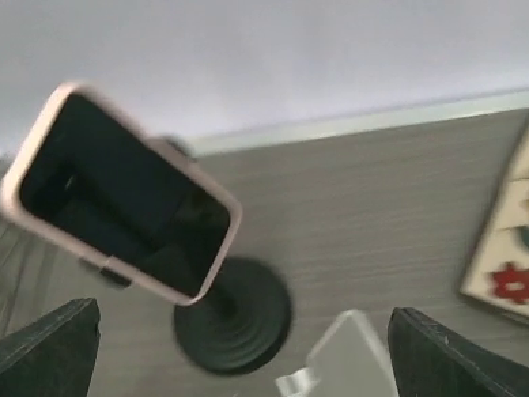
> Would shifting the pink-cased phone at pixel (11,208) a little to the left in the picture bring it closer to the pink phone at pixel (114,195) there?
no
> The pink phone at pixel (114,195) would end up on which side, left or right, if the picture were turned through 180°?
right
